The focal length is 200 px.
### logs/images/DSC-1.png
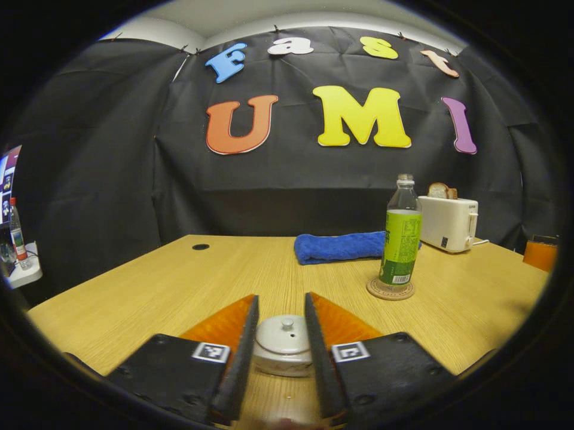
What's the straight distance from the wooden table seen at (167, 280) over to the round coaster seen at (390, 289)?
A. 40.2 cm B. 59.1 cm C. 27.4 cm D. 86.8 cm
A. 40.2 cm
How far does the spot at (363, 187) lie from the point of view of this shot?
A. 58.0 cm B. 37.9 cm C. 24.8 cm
A. 58.0 cm
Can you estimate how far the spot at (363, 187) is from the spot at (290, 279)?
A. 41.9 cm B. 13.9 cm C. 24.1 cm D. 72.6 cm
A. 41.9 cm
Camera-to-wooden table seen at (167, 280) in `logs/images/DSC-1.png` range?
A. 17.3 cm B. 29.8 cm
B. 29.8 cm
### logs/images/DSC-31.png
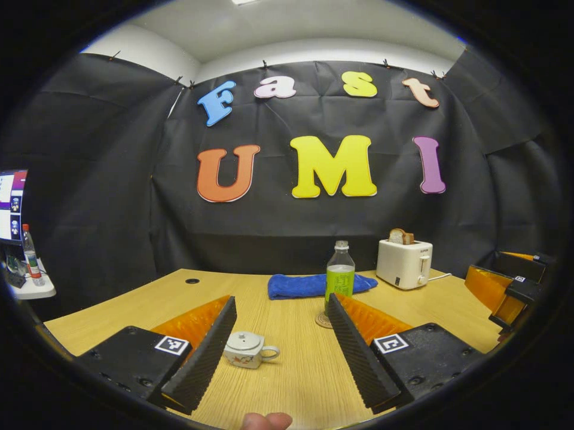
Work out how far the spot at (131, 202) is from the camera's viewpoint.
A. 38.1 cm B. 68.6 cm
B. 68.6 cm
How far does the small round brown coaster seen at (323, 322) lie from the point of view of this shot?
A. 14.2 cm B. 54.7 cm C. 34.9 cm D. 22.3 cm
C. 34.9 cm
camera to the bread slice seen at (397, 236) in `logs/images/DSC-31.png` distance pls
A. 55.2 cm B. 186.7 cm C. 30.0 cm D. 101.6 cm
A. 55.2 cm
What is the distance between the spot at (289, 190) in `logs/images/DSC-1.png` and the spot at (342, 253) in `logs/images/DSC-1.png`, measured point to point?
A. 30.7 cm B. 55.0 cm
A. 30.7 cm
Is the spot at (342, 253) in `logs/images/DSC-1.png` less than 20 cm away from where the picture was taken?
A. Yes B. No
B. No
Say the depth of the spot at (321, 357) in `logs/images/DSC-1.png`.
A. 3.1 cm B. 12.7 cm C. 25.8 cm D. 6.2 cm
D. 6.2 cm
